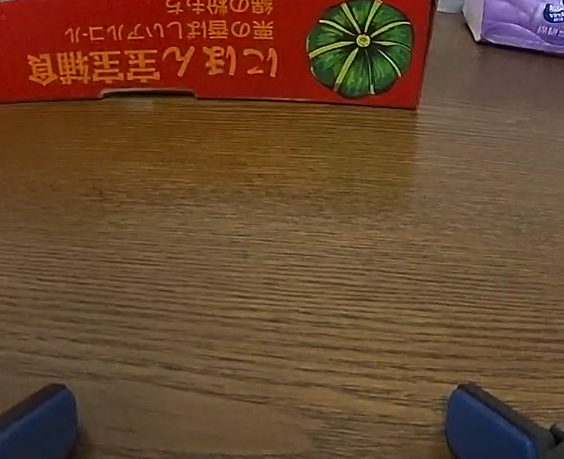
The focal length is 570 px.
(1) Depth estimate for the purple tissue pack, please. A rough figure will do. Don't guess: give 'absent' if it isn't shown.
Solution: Depth: 42 cm.
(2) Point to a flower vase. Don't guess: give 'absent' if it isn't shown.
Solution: absent
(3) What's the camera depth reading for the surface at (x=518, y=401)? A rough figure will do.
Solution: Close to 16 cm.
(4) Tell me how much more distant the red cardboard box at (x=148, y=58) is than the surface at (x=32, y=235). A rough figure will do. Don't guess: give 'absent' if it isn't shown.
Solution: My estimate is 10 cm.
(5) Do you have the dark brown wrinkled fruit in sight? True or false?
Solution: false
